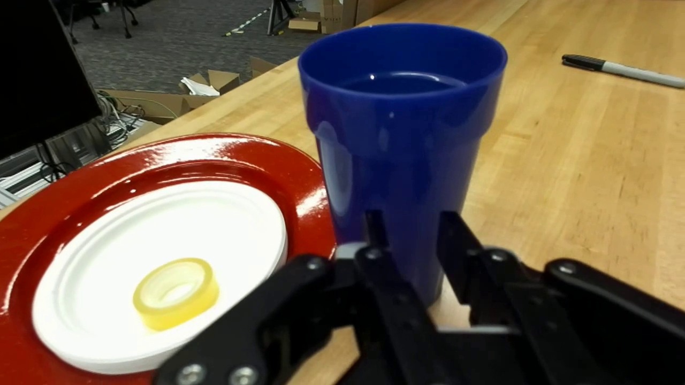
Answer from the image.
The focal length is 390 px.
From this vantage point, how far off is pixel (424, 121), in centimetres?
About 14.0cm.
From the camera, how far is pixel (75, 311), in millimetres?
About 230mm.
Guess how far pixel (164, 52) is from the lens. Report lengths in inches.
About 144.5in.
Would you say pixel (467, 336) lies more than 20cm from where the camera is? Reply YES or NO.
NO.
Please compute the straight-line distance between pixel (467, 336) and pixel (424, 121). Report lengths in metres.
About 0.076m.
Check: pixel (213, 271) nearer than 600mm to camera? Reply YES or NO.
YES.
